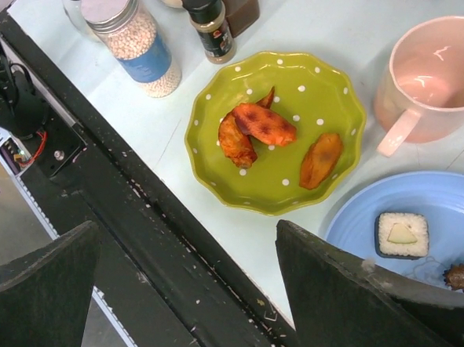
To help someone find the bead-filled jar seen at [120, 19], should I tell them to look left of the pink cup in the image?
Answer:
yes
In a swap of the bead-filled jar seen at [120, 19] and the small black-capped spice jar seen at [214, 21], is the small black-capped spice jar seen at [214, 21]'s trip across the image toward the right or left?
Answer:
left
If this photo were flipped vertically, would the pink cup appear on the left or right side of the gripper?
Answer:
right
